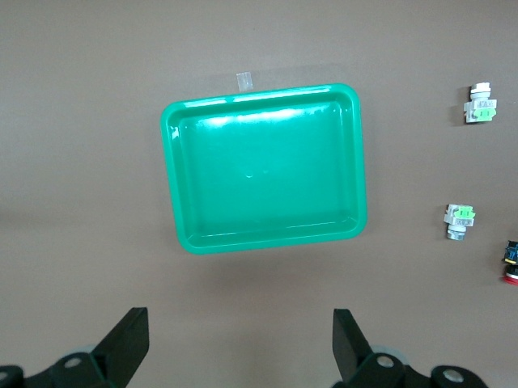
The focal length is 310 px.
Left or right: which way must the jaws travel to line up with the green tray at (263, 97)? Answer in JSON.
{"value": "right"}
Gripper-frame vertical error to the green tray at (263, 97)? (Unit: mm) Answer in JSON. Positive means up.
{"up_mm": 196}
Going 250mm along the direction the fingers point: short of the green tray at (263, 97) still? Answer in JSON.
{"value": true}
